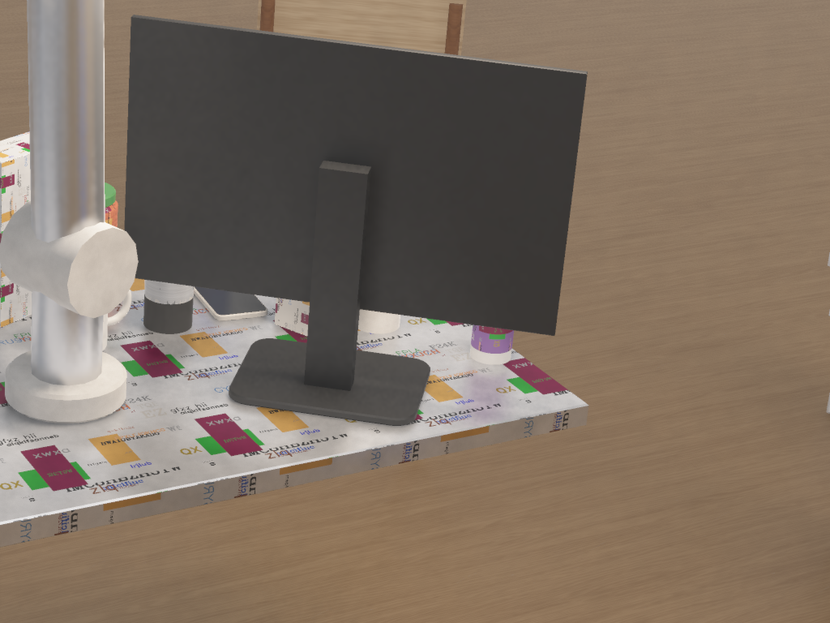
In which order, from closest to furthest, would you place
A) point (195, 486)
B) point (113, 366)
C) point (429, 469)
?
point (195, 486)
point (113, 366)
point (429, 469)

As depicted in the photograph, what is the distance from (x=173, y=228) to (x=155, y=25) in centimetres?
24.1

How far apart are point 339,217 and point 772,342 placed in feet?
8.799

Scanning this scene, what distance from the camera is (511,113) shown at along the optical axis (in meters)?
2.326

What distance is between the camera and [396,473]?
13.643 ft

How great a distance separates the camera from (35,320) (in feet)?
7.682

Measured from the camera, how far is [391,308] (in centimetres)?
244.0

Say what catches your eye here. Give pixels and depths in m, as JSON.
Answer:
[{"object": "monitor", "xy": [348, 195], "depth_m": 2.363}]

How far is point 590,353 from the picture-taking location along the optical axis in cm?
475.1

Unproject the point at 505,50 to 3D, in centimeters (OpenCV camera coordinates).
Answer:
(29.2, -84.3, 682.5)

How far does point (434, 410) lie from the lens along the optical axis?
2456mm

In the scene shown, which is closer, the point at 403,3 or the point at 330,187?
the point at 330,187

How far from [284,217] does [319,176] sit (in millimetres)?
82

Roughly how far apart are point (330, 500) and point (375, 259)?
5.494 feet

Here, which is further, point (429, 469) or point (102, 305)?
point (429, 469)

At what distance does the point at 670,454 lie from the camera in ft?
14.211

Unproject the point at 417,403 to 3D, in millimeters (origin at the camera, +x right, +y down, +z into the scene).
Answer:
(2, 107, 2445)

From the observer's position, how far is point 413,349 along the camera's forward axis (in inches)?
102.49
